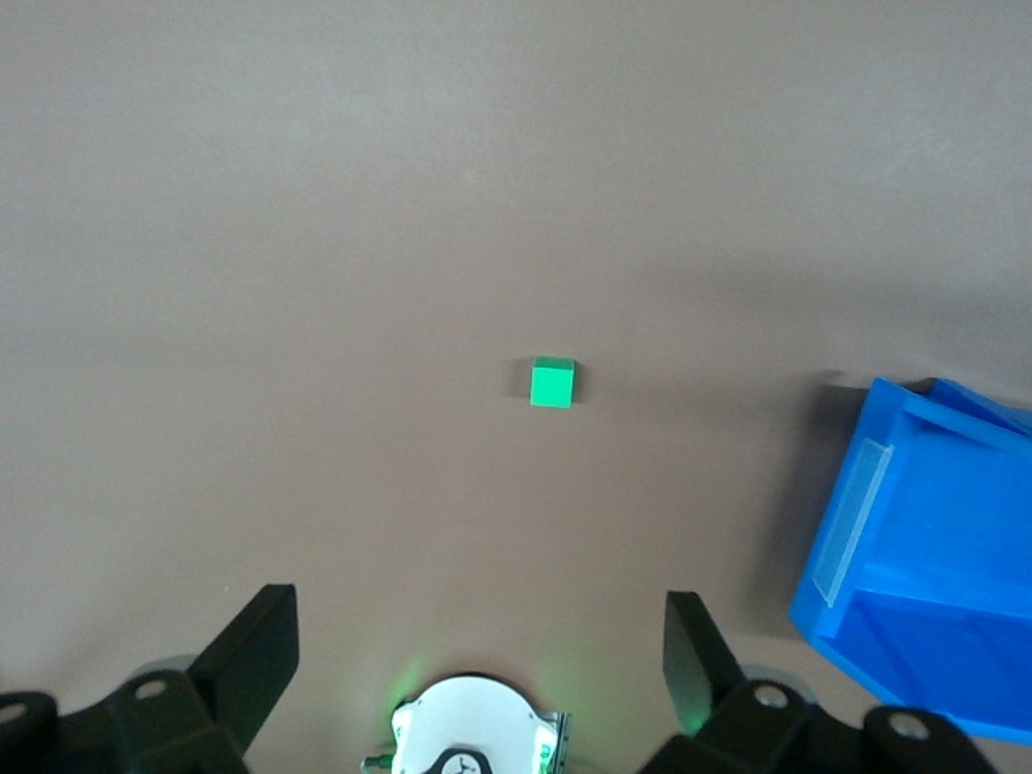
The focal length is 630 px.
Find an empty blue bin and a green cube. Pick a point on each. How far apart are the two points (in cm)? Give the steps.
Empty blue bin: at (919, 549), depth ≈ 58.2 cm
Green cube: at (552, 384), depth ≈ 54.2 cm
Difference across the image ≈ 38.0 cm
Depth difference = 58.2 - 54.2 = 4.0 cm
Straight-line distance = √(difference across the image² + depth difference²) = √(38.0² + 4.0²) = 38.2 cm
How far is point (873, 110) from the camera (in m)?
0.475
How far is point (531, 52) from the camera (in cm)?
48.1
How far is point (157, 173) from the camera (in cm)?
53.8
